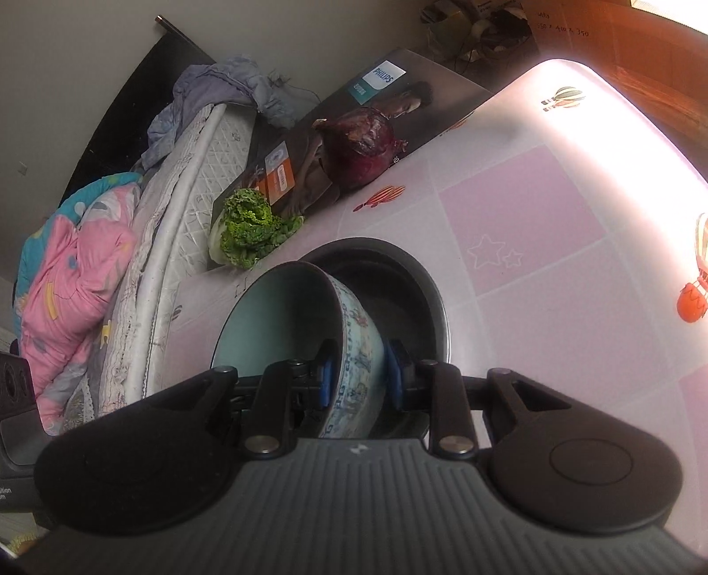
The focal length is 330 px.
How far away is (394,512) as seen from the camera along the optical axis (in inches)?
1.57

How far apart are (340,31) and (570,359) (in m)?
1.607

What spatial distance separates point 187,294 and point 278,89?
124.0 cm

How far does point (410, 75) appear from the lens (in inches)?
18.59

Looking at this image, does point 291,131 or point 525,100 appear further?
point 291,131

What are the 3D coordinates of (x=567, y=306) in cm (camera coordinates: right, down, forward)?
(12.1, 2.1, 16.4)

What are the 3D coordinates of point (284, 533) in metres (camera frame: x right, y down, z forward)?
(-0.010, 0.037, 0.035)

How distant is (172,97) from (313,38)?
2.430ft

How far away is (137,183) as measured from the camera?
106.2 cm

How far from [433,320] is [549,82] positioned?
0.278 meters

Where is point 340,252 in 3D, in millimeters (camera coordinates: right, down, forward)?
(-13, -12, 229)

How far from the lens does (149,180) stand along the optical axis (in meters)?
1.039

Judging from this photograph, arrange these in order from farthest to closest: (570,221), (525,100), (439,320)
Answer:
(525,100)
(570,221)
(439,320)

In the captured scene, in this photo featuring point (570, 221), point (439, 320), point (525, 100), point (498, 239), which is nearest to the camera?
point (439, 320)

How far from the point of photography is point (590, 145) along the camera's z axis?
0.194 metres

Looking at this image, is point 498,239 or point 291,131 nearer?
point 498,239

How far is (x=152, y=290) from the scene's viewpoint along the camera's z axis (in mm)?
567

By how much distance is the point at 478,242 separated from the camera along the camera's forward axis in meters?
0.220

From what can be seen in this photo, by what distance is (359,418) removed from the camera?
11.4 cm

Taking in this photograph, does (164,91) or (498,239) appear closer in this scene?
(498,239)

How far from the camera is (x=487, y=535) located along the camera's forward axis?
0.033m

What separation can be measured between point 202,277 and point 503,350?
494mm

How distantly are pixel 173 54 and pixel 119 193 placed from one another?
0.802 meters
